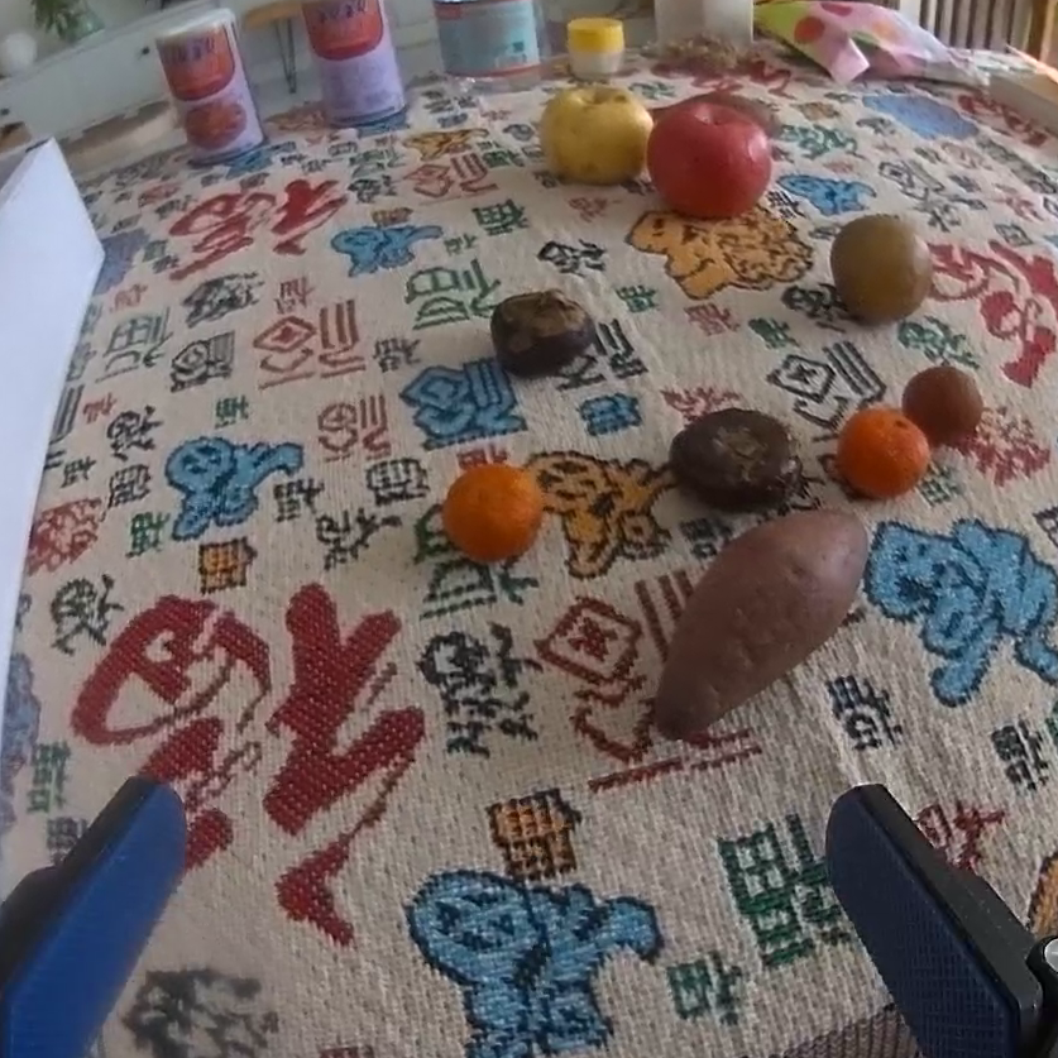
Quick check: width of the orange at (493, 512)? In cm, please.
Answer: 3.2 cm
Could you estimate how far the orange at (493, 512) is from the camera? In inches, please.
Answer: 9.5 in
